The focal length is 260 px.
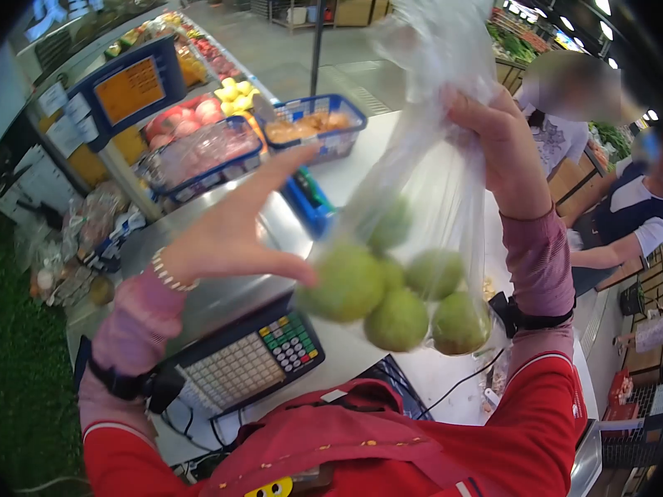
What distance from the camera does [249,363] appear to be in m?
0.39

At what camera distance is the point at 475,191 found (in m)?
0.20

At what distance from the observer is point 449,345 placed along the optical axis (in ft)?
0.80

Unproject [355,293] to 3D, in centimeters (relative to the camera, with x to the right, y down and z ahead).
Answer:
(2.2, 4.1, 22.7)

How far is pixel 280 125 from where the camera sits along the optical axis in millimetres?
667

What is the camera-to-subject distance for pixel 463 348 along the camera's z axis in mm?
236

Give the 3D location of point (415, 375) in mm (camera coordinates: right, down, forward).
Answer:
(195, 288, 508)

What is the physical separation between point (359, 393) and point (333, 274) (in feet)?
1.01

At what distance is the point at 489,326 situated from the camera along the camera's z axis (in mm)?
237

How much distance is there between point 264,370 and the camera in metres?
0.41

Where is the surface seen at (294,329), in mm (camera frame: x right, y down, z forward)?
(-63, 139, 420)

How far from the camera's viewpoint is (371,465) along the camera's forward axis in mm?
154

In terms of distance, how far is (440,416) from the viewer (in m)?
0.46
